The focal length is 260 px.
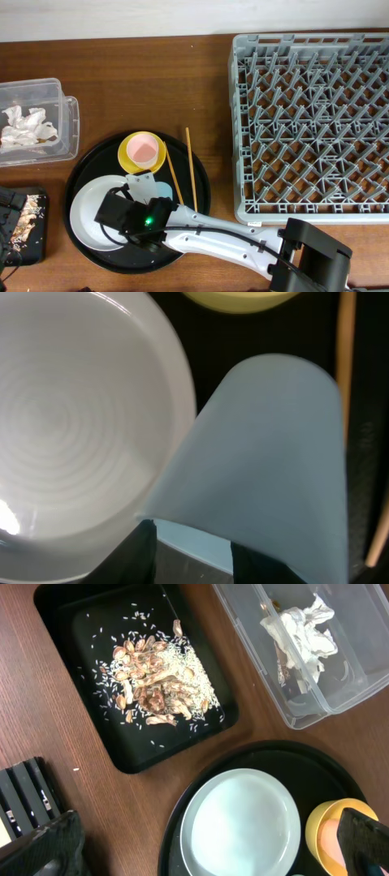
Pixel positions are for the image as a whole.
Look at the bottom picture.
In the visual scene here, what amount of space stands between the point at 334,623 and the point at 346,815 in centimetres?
47.4

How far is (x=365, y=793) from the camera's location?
448 mm

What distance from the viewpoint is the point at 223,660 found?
42.2cm

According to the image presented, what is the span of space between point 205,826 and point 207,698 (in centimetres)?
19.1

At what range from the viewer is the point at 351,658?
456mm

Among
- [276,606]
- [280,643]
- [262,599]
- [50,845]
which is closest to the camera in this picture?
[50,845]

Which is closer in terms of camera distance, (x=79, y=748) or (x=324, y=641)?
(x=79, y=748)

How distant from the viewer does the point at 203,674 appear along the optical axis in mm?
408

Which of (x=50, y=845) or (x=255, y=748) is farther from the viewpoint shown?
(x=255, y=748)

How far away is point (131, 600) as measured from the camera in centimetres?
40.1

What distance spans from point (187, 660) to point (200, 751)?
0.460 feet

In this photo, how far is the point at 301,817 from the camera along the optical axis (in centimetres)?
41.7

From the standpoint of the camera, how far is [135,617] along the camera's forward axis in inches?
15.71

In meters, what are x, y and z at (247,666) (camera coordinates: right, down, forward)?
(0.088, -0.105, 0.429)

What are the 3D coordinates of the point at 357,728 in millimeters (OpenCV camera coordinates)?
(297, -2, 459)

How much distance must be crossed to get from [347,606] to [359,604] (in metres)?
0.02

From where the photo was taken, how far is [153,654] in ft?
1.30

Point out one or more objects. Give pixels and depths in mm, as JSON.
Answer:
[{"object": "flat black tray", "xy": [74, 633], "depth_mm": 381}, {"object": "plate", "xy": [236, 811], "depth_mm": 395}]
